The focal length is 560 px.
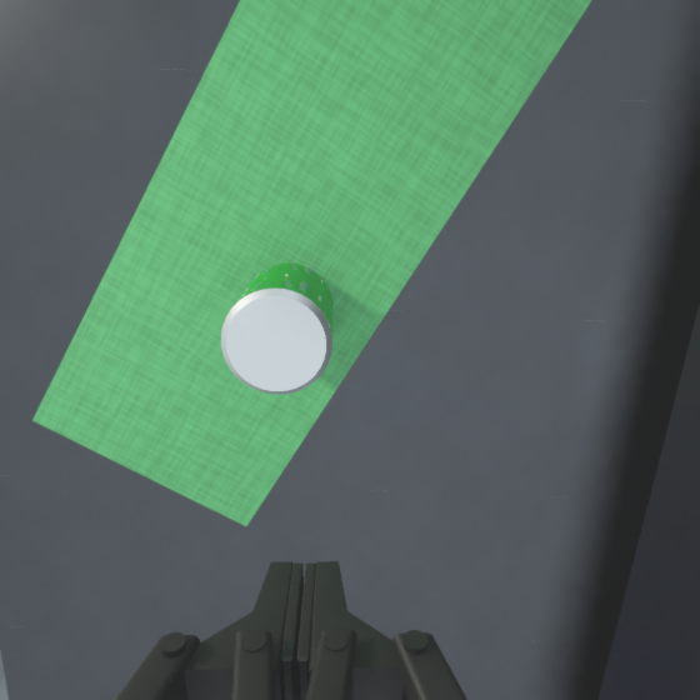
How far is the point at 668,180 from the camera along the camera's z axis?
0.452m

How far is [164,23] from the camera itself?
1.343 feet

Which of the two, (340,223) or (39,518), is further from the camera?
(39,518)

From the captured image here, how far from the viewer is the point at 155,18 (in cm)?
40.8

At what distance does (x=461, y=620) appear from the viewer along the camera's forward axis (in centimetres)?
58.5

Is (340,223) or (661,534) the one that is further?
(661,534)

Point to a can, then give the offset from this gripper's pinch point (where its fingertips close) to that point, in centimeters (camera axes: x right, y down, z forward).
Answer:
(280,330), offset (-3.5, -7.1, 23.4)

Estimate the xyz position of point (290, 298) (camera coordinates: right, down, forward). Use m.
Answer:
(-0.038, -0.033, 0.362)

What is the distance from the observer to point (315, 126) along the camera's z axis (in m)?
0.433

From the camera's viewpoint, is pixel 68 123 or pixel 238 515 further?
pixel 238 515

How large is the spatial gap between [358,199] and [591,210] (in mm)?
190

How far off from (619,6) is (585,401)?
1.032ft

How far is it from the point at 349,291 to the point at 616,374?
25.1 centimetres

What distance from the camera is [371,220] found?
45.6 cm

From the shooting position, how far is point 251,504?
535 millimetres

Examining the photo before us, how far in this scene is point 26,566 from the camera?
0.551 metres

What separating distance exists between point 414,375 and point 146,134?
292mm

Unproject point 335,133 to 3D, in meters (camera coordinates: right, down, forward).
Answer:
(-0.011, -0.167, 0.434)
